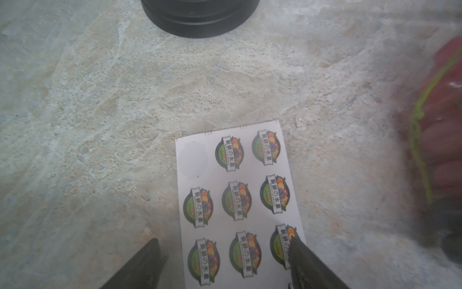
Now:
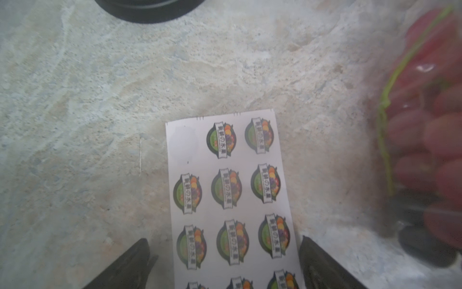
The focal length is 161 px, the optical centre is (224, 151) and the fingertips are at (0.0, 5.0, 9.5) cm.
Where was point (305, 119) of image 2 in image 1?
[338, 127]
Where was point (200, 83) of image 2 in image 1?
[239, 90]
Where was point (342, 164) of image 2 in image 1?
[377, 171]
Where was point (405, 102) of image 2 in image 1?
[438, 115]
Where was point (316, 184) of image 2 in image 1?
[352, 189]
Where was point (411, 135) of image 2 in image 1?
[447, 144]
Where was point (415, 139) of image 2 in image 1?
[452, 148]
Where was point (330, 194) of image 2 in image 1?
[366, 200]
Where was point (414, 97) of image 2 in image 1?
[447, 110]
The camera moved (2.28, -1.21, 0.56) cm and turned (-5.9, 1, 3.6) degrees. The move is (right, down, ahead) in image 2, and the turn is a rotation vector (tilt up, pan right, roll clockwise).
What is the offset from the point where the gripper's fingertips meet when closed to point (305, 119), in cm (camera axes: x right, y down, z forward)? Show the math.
Same point in image 1: (338, 127)
Lens distortion: small
With the camera's turn undone = (338, 127) rotated by (5.9, -1, -3.6) degrees = (334, 103)
Shift in x = 334 - 305 = 29 px
Pixels from centre = 334 - 224 = 110 px
Depth = (focal length * move right - pixels from centre * move ahead) / shift = (161 * 2.28 - 110 * 0.56) / 29 = (367.08 - 61.6) / 29 = 305.48 / 29 = 10.5 cm
Right of the camera = (x - centre x) * depth / focal length = (305 - 224) * 10.5 / 161 = 5.3 cm
Down from the camera = (y - centre y) * depth / focal length = (119 - 151) * 10.5 / 161 = -2.1 cm
Offset = (right, down, depth) - fingertips = (5.3, -2.1, 10.5) - (0.0, 5.0, 9.5) = (5.3, -7.1, 1.0) cm
Would the fingertips close on that exact spot? no
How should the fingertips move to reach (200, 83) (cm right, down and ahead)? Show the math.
Same point in image 1: (239, 90)
Lens distortion: small
With the camera's turn undone = (239, 90) rotated by (5.9, -1, -3.6) degrees = (232, 70)
Shift in x = 232 - 200 = 32 px
Pixels from centre = 232 - 224 = 8 px
Depth = (focal length * move right - pixels from centre * move ahead) / shift = (161 * 2.28 - 8 * 0.56) / 32 = (367.08 - 4.48) / 32 = 362.6 / 32 = 11.3 cm
Right of the camera ≈ -1.7 cm
Down from the camera ≈ -4.5 cm
Offset = (right, down, depth) - fingertips = (-1.7, -4.5, 11.3) - (0.0, 5.0, 9.5) = (-1.7, -9.5, 1.8) cm
Would the fingertips close on that exact spot? no
